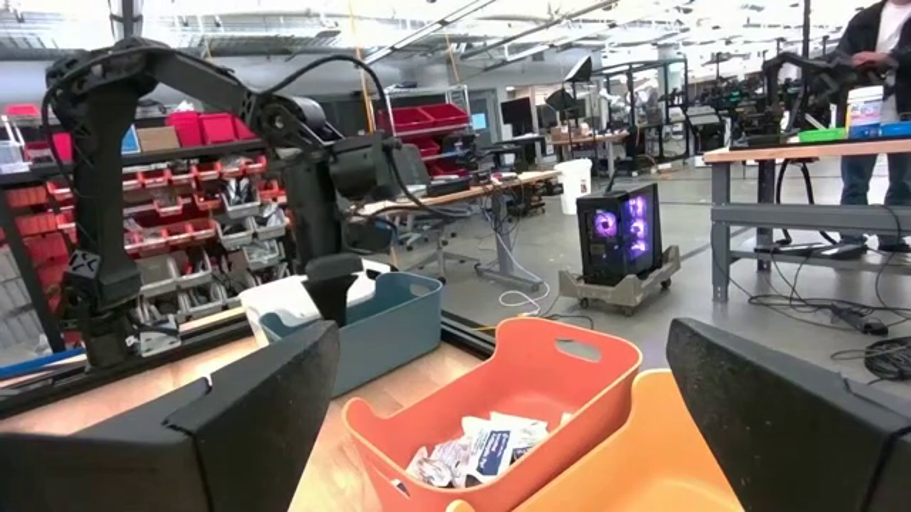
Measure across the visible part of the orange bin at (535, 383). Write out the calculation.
Actual span ≈ 21.5 cm
Edge pixels: (374, 483), (636, 349)
Span in pixels = √((636 - 374)² + (483 - 349)²) = 294 px
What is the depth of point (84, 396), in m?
0.617
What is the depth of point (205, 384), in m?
0.071
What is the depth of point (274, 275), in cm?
203.3
